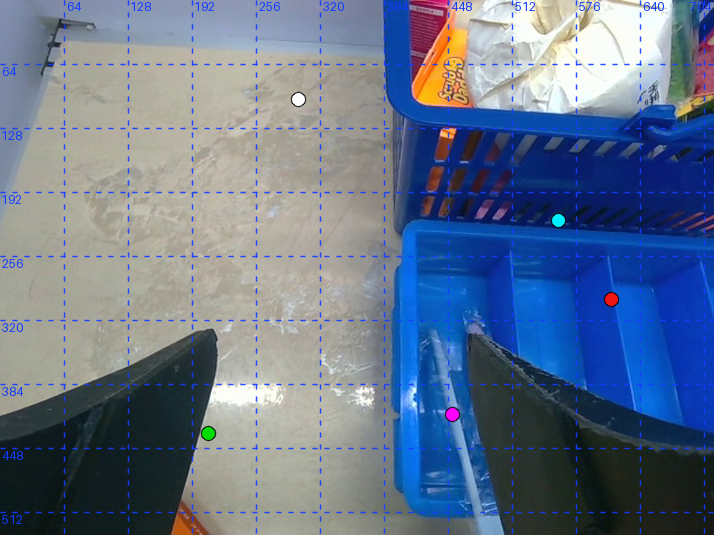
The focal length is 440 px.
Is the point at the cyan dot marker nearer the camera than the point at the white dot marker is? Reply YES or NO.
YES
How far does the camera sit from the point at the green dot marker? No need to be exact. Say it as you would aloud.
thirty-four centimetres
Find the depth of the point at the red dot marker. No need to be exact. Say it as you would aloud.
thirty-four centimetres
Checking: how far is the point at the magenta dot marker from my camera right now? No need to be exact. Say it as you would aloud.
thirty centimetres
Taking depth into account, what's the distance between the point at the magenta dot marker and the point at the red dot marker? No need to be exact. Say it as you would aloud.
sixteen centimetres
